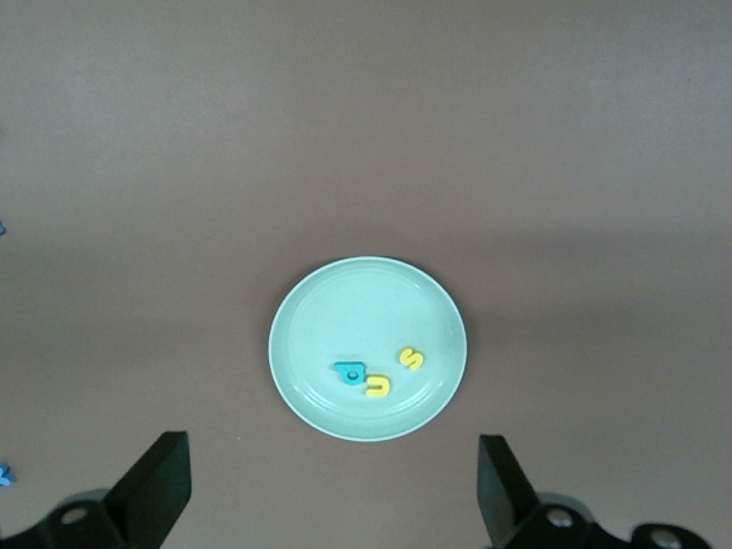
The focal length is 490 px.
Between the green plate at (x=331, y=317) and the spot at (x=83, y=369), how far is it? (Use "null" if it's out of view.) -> 10.7 inches
